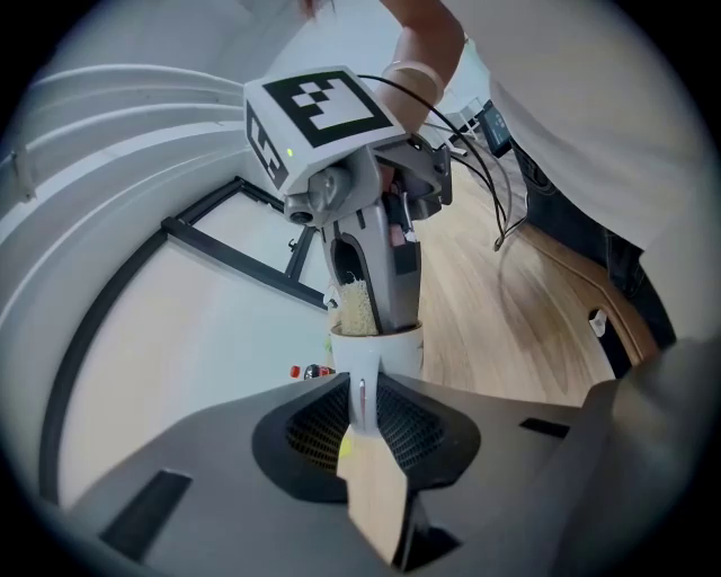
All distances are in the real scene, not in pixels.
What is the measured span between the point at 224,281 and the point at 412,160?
109.9cm

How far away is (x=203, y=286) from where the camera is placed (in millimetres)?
723

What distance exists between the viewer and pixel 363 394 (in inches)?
3.81

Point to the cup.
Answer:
(379, 352)

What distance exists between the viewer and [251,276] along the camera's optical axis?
3.104 ft

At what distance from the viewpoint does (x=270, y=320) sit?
89.7 centimetres

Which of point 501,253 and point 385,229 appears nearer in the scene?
point 385,229

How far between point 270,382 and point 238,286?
1.854 feet

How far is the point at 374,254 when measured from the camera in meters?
0.096

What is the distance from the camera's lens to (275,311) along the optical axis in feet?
3.111

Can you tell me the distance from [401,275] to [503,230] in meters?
0.329

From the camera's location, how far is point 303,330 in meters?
1.003

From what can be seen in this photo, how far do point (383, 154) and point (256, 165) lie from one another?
1.783 m

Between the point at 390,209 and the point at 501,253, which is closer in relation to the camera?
the point at 390,209

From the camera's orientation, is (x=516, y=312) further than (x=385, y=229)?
Yes

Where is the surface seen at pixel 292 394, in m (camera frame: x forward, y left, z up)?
(0.071, 0.032, -0.051)

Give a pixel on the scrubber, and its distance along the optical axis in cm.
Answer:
(355, 307), 12.5 cm

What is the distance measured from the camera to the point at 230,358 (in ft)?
2.133

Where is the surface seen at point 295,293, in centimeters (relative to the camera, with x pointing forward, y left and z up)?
(106.7, 41.9, -3.0)
